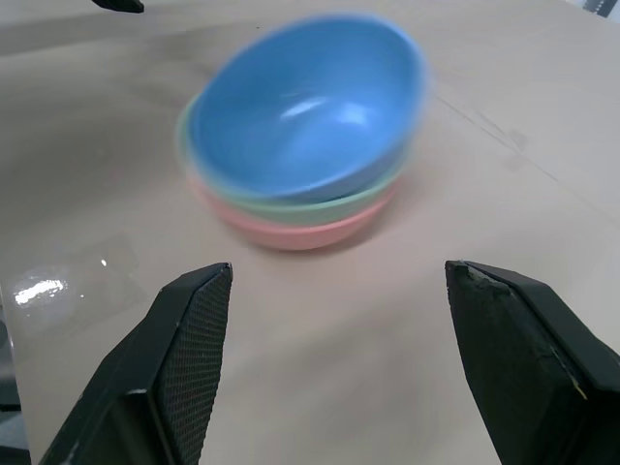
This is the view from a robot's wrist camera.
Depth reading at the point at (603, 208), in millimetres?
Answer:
Approx. 303 millimeters.
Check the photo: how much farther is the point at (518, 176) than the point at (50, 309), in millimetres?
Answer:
Approx. 96 millimeters.
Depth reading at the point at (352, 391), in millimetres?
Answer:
Approx. 189 millimeters.
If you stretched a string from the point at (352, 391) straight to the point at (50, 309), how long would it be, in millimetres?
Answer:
Approx. 179 millimeters.
